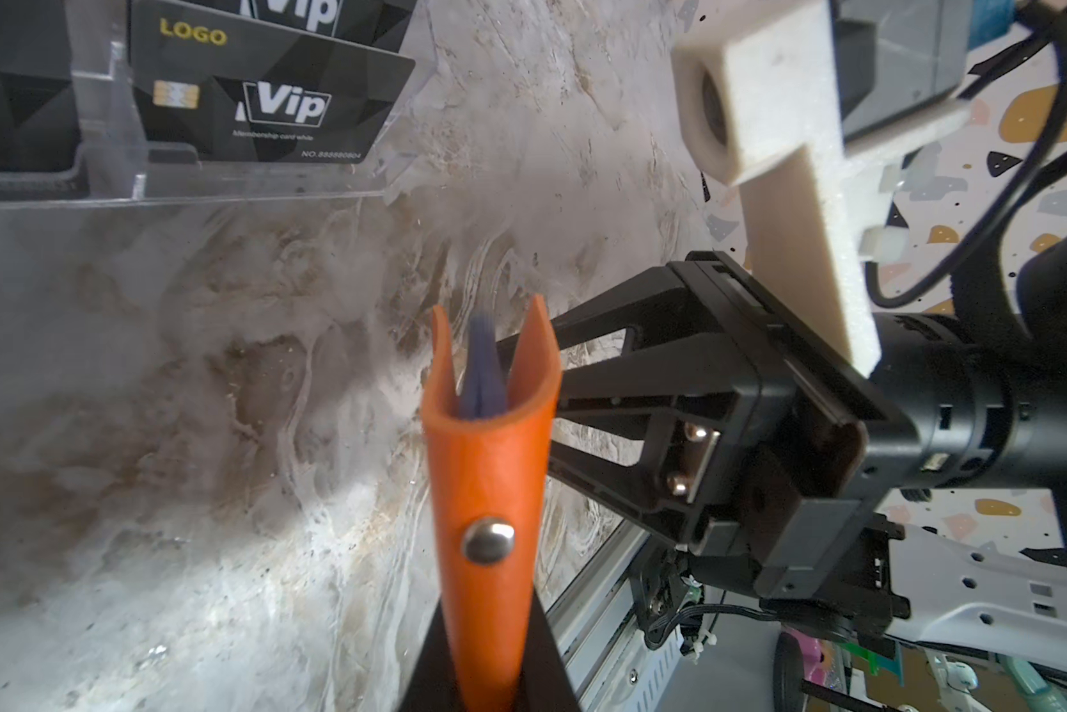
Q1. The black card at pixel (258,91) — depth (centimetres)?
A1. 13.9 cm, roughly.

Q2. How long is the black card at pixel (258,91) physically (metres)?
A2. Roughly 0.083 m at its longest.

